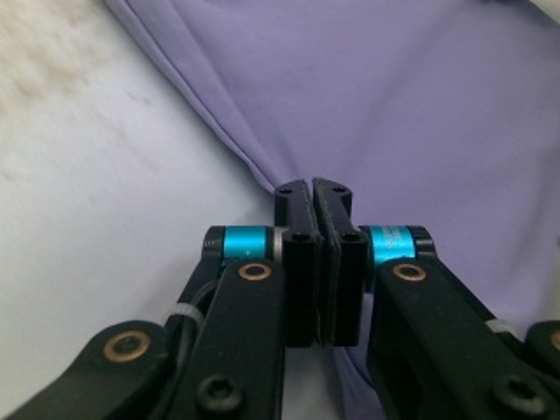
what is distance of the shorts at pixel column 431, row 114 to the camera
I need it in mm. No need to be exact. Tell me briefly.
162 mm or so.
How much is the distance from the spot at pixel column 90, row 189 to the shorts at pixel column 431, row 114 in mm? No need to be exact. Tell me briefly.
Looks like 135 mm.
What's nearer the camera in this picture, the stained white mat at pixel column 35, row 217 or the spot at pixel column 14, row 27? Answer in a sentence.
The stained white mat at pixel column 35, row 217 is in front.
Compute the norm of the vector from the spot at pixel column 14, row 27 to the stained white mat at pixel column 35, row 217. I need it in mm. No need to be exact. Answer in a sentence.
It's about 72 mm.
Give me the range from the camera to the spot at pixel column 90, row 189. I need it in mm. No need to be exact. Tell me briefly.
Roughly 103 mm.
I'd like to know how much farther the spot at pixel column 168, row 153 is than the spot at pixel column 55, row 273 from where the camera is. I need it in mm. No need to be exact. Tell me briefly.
25 mm behind.
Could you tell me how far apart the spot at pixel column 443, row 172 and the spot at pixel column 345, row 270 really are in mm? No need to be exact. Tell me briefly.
Approximately 87 mm.
